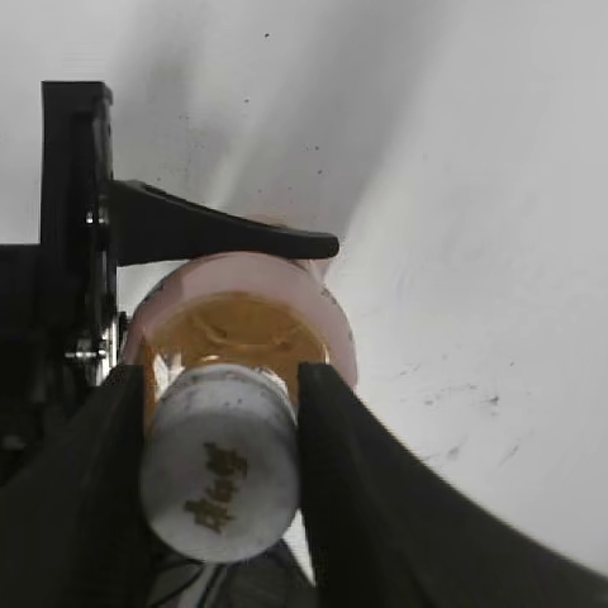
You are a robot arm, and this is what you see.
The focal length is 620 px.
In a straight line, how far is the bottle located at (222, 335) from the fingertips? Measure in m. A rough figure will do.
0.03
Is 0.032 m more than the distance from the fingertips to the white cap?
Yes.
